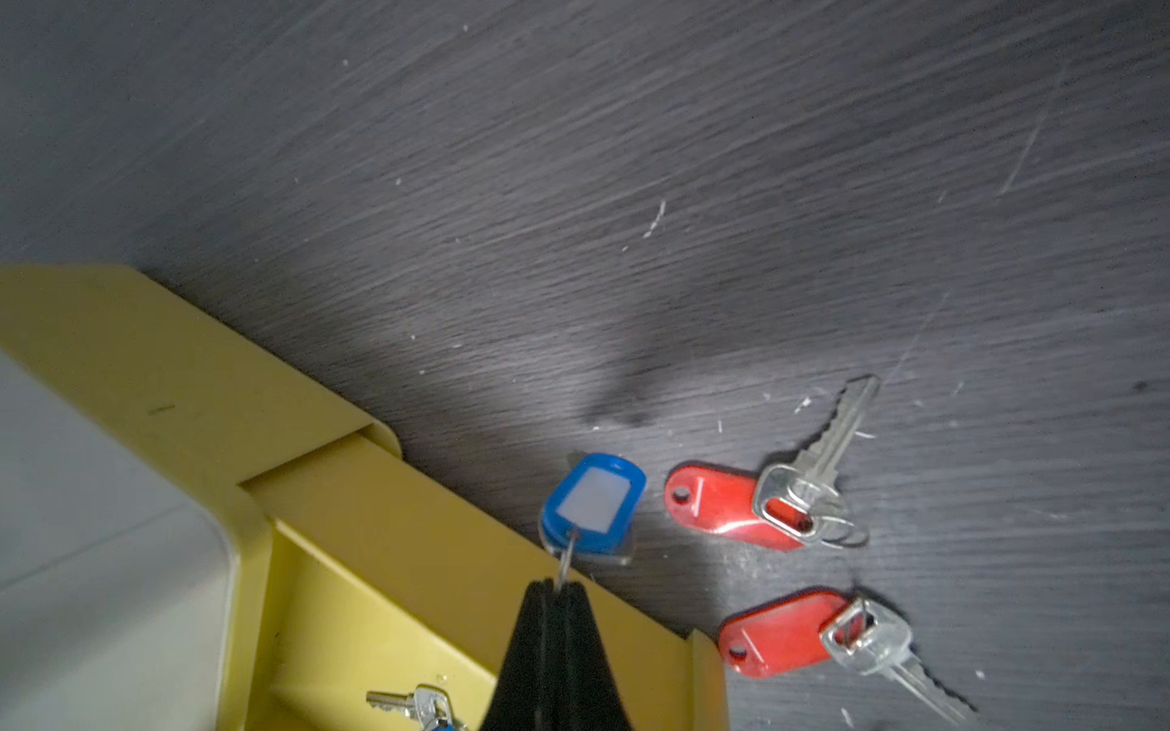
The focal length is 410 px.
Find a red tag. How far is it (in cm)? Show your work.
Position in the image: (709, 496)
Endpoints: (728, 537), (743, 475)
Span in pixels = sqrt((743 - 728)^2 + (537 - 475)^2) = 64 px
Real span ≈ 2.2 cm
Distance from the camera = focal length * real span / span in pixels = 410 * 2.2 / 64 = 14.1 cm
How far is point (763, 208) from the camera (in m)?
0.124
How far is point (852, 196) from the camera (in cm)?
11.6
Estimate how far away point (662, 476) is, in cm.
15.1
